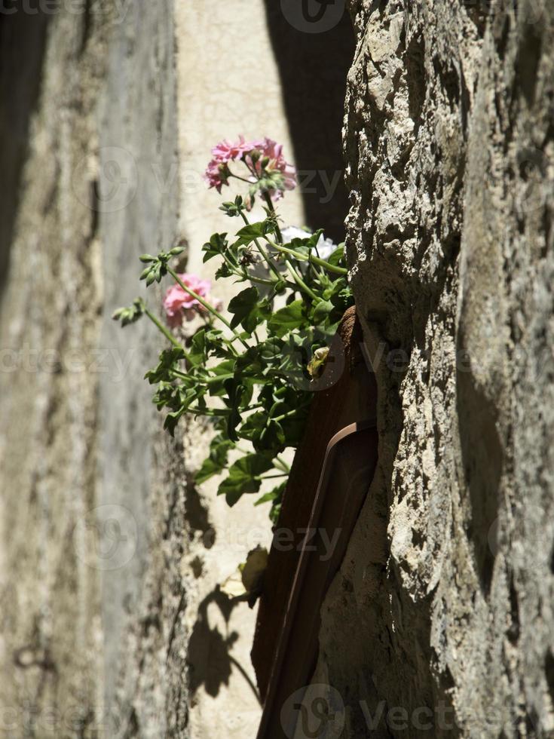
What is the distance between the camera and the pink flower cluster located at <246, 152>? 126 cm.
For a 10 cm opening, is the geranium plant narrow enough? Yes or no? No.
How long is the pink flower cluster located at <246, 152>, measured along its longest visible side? 8 cm.
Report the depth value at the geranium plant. 120 cm.
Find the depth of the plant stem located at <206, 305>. 126 cm.
